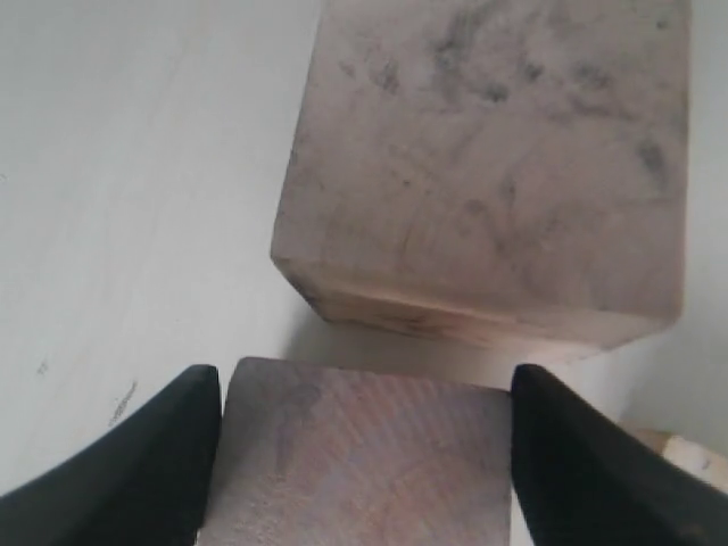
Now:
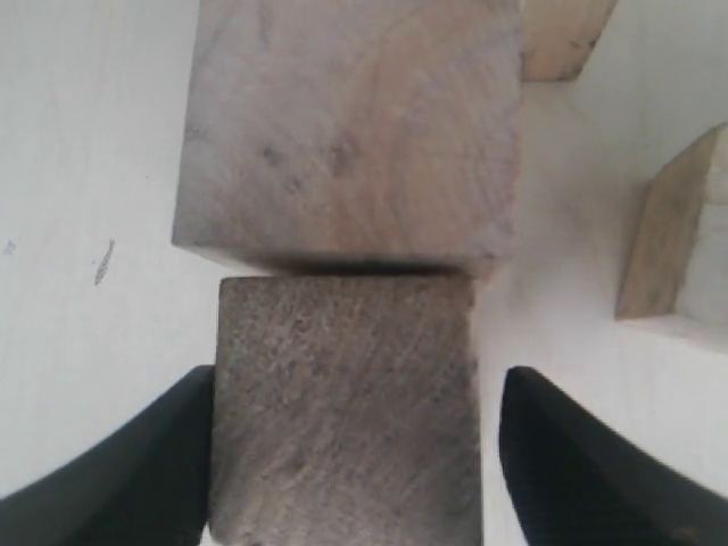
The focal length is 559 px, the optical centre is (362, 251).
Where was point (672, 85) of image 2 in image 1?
[643, 342]
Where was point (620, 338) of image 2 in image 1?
out of view
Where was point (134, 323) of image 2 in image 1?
hidden
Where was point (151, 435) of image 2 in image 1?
on the gripper
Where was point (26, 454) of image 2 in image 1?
out of view
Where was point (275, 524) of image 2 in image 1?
out of view
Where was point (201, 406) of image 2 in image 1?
on the gripper
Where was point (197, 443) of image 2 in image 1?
on the gripper
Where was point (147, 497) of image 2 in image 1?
on the gripper
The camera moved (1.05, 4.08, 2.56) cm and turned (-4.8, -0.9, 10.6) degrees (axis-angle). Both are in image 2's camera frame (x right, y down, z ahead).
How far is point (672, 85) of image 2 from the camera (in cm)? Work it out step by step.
In image 1: (643, 342)
Lens distortion: small
Without the rotation = (643, 342) rotated by (4.8, 0.9, -10.6) degrees = (660, 241)
Parallax in y = 241 - 85 = 156 px
Pixels from centre = 241 - 251 = -10 px
Depth = (focal length * move down - pixels from centre * move ahead) / parallax = (559 * 4.08 - (-10) * 2.56) / 156 = (2280.72 - (-25.6)) / 156 = 2306.32 / 156 = 14.8 cm
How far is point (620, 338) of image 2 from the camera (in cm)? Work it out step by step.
In image 1: out of view, so can't triangulate
Depth by eye: about 14.2 cm
